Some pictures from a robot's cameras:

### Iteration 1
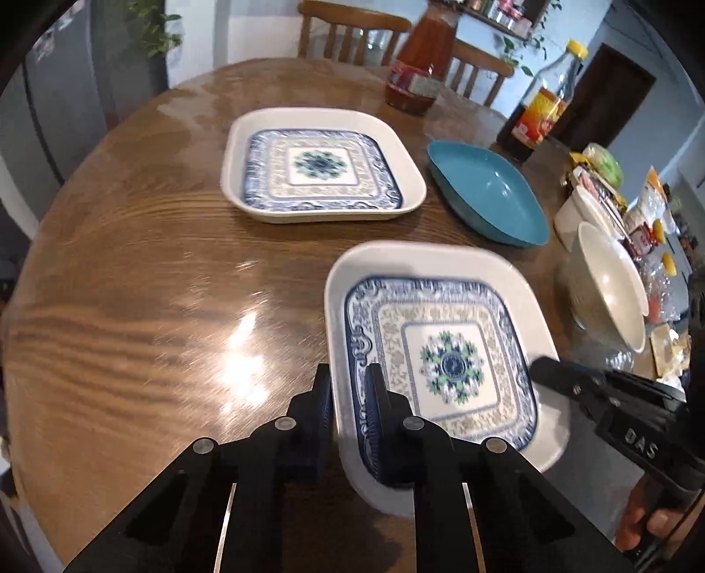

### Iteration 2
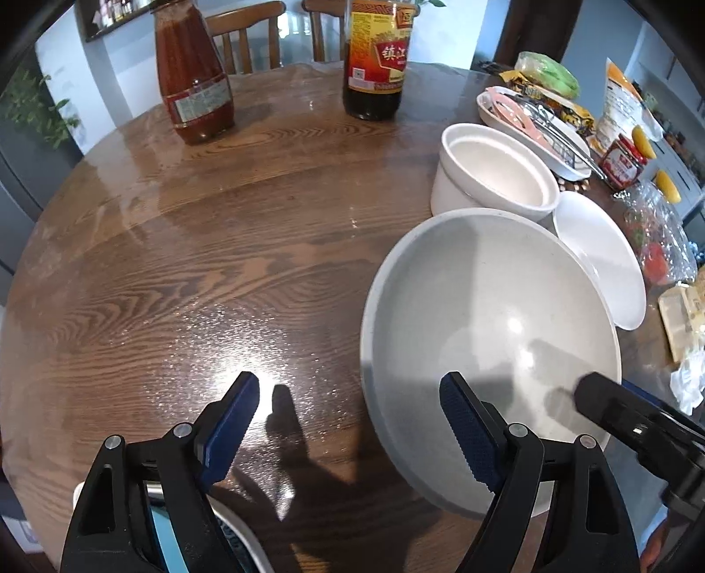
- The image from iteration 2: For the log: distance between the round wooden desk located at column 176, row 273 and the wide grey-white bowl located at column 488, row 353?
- About 8.2 in.
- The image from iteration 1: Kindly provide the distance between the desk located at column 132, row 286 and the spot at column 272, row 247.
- About 3.8 in.
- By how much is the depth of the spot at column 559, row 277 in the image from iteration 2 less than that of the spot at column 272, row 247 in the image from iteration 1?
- 1.7 in.
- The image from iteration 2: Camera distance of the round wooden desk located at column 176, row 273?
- About 6.3 in.
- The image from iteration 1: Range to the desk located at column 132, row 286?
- About 5.1 in.
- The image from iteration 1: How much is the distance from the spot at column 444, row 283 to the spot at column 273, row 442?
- About 5.6 in.
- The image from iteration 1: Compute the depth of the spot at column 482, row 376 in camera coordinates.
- About 5.8 in.
